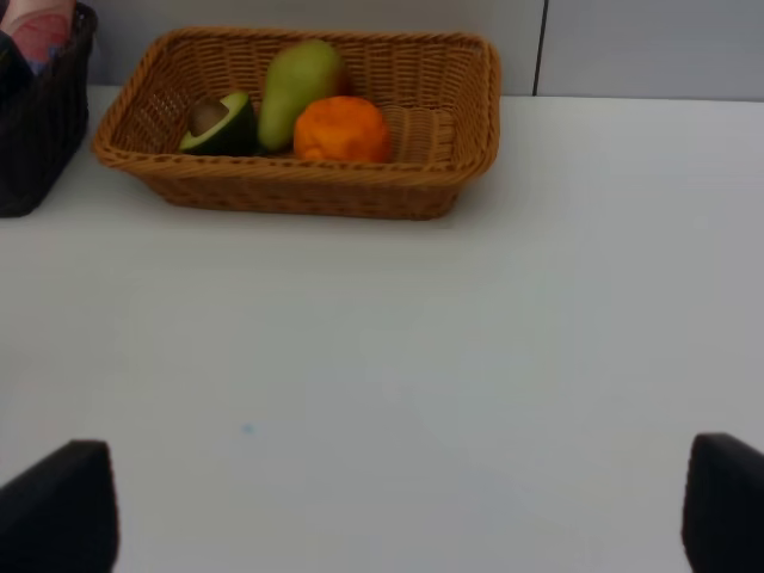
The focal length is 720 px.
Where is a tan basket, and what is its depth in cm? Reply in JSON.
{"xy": [433, 82], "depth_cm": 63.0}
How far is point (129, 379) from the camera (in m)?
0.464
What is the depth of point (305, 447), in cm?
42.6
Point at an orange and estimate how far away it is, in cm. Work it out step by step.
Location: (343, 128)
Edge pixels: (295, 129), (388, 129)
Size in the image = 388 - 295 = 93 px
Real size ~ 7.1 cm
Depth = focal length * real size / size in the image = 720 * 7.1 / 93 = 55.0 cm
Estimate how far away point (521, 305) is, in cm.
49.9
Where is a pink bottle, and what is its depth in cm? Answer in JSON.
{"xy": [38, 24], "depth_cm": 57.8}
